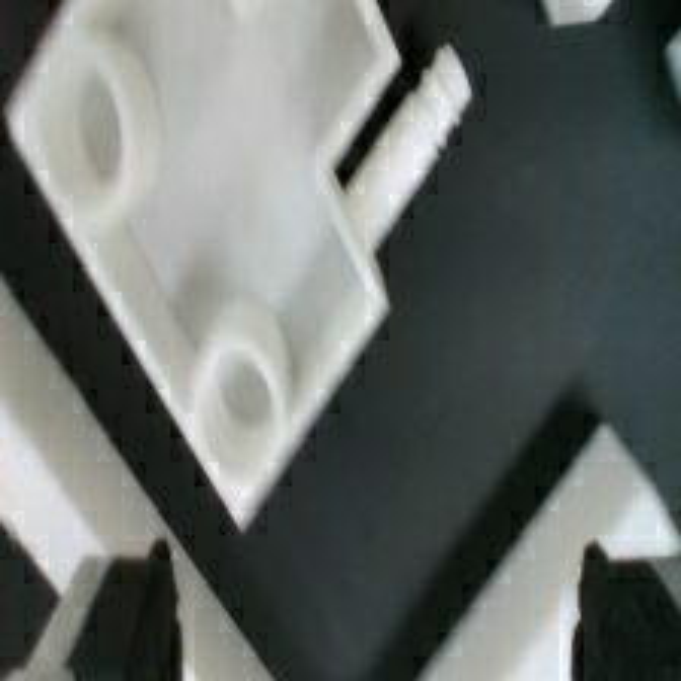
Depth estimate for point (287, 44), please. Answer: 16.9 cm.
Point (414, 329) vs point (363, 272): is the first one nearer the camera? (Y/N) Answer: N.
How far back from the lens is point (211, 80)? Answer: 17.1 cm.
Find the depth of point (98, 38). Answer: 15.2 cm.
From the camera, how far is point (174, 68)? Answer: 17.0 cm.
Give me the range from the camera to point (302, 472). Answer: 19.9 cm.
